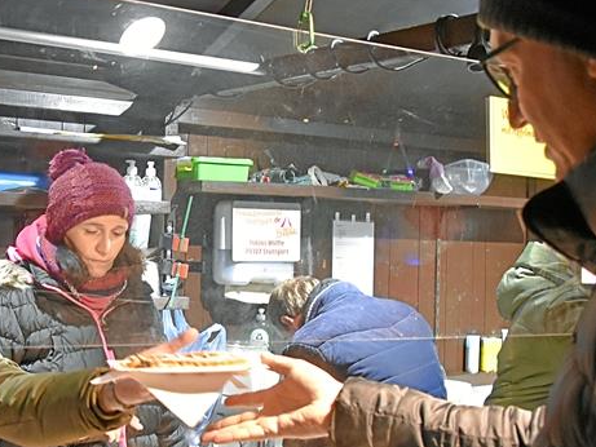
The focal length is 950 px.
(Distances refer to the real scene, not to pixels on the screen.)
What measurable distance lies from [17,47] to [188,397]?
49 cm

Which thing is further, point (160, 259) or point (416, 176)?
point (416, 176)

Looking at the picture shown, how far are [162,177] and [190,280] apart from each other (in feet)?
0.53

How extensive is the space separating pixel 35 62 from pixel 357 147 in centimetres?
68

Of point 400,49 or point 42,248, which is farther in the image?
point 400,49

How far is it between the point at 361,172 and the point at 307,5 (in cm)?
32

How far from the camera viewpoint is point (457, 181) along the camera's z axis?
6.03 feet

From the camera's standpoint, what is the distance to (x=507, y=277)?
6.23 feet

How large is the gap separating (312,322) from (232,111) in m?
0.38

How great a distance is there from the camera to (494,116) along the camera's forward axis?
1864 millimetres

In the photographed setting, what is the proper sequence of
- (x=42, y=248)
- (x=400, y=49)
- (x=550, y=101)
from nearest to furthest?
(x=550, y=101) < (x=42, y=248) < (x=400, y=49)

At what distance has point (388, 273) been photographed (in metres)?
1.70

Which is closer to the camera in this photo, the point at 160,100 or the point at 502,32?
the point at 502,32

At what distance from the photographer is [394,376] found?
80.0 inches

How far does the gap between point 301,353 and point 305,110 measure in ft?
1.37

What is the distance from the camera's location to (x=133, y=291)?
4.50 feet

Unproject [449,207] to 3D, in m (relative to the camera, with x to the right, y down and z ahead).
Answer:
(0.27, -0.03, 1.82)

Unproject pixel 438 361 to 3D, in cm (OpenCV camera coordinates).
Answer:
(32, 32, 228)

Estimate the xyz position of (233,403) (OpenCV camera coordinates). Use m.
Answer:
(-0.10, 0.27, 1.44)

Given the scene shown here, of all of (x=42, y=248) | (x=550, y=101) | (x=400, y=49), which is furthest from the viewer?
(x=400, y=49)

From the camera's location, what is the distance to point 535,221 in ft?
3.28

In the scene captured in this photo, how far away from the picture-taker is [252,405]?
4.51 feet

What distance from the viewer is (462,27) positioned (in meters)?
1.89
